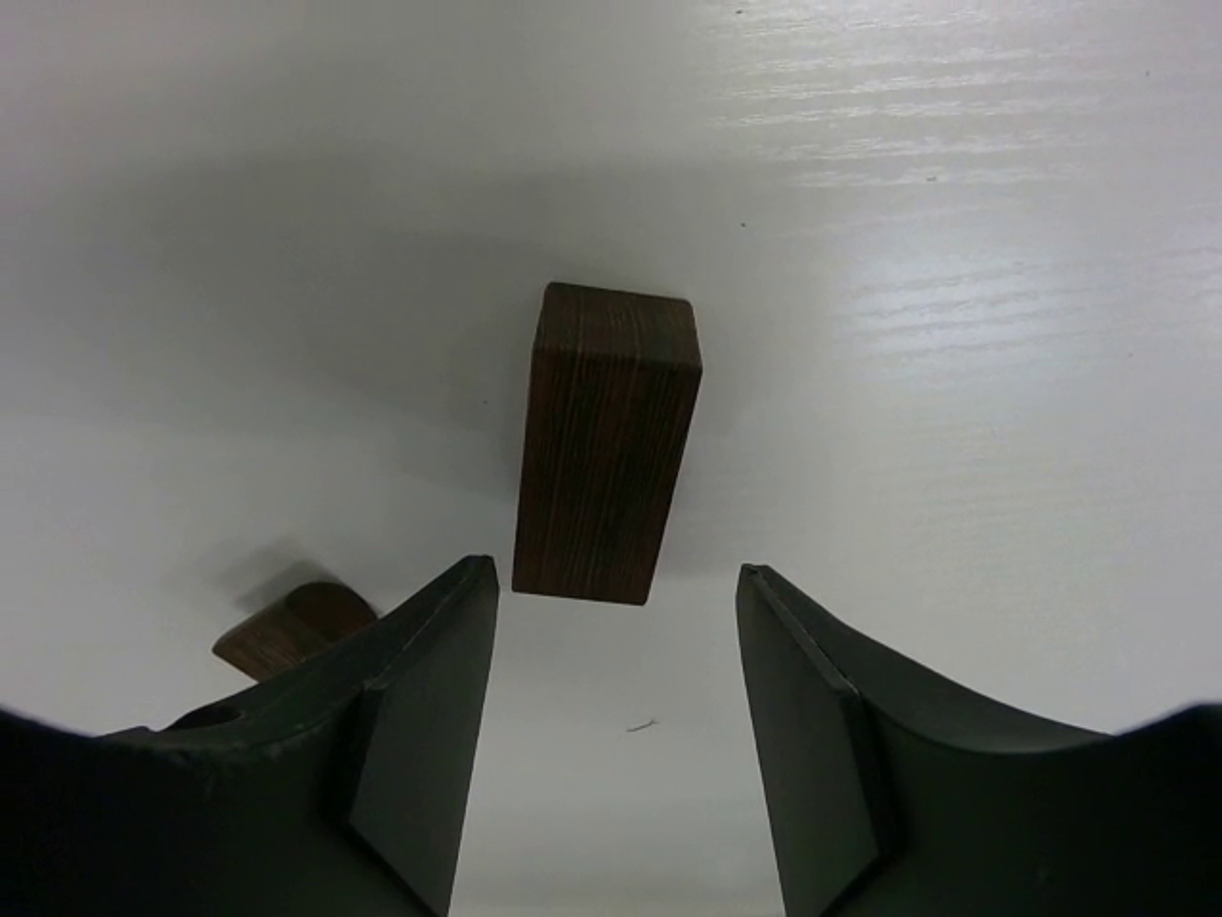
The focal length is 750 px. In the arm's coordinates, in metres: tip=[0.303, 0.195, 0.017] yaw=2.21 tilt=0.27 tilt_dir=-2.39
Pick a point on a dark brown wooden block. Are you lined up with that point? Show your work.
Dark brown wooden block: at (617, 354)
Going straight down, the gripper lands at: (612, 557)
Gap right in the picture ≈ 0.002 m
Gap up in the picture ≈ 0.046 m
Picture right, in the arm's axes = (cos(yaw), sin(yaw)) = (cos(2.21), sin(2.21)) = (-0.597, 0.803)
Picture up, in the arm's axes = (-sin(yaw), cos(yaw)) = (-0.803, -0.597)
Move = gap right × picture right + gap up × picture up = 0.002 × (-0.597, 0.803) + 0.046 × (-0.803, -0.597) = (-0.038, -0.026) m
New position = tip + move = (0.303, 0.195) + (-0.038, -0.026) = (0.265, 0.169) m
Distance to move = √((-0.038)² + (-0.026)²) = 0.046 m
Lined up (within 0.02 m)? 0.046 ≥ 0.02, so no
